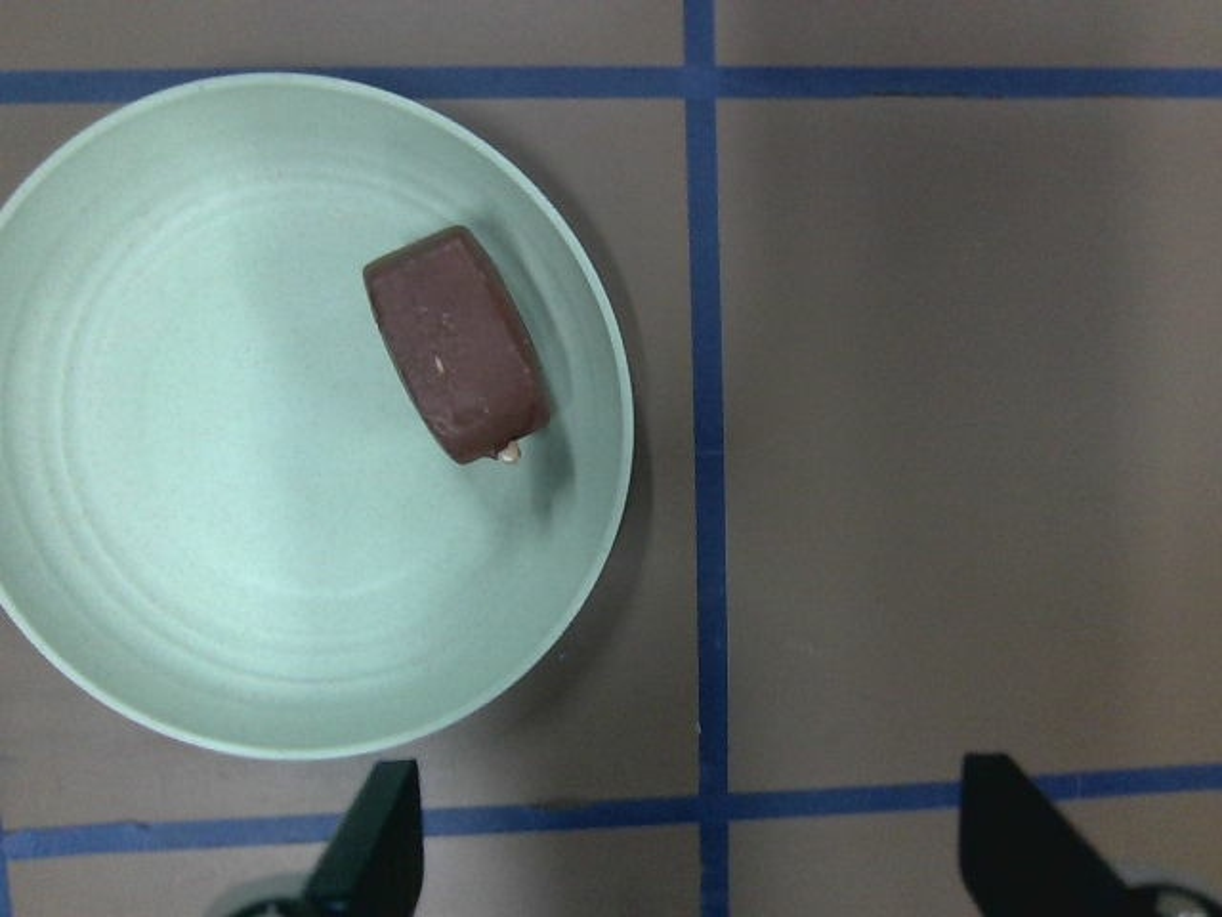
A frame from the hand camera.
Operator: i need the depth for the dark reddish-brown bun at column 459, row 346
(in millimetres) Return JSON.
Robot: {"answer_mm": 239}
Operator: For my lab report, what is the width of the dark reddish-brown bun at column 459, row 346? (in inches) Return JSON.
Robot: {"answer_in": 1.5}
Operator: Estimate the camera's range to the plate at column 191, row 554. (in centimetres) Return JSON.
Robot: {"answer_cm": 28.0}
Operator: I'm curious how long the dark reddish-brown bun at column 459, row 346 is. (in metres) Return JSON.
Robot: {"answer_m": 0.066}
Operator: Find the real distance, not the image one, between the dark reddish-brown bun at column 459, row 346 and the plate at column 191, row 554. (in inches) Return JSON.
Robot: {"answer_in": 4.7}
